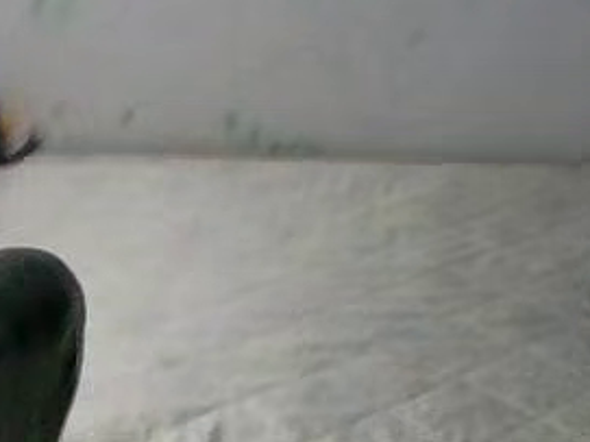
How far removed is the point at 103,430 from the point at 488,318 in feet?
1.42

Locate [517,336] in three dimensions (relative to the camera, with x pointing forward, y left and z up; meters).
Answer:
(0.931, -0.236, -0.123)

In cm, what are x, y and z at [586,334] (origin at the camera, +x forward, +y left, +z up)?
(93.1, -31.0, -12.1)

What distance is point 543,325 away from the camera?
0.95 meters

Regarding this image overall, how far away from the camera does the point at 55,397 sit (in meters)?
0.09

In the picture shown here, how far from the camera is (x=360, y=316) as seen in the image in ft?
3.23

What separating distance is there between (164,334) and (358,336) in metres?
0.21

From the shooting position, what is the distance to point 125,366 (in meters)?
0.90

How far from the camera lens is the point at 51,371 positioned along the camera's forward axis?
91 millimetres

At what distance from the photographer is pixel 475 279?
3.487ft

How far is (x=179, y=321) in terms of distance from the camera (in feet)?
3.23

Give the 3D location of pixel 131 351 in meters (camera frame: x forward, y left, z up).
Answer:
(0.927, 0.172, -0.138)

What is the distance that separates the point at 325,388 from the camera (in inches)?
33.41

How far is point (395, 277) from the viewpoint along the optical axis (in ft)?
3.51
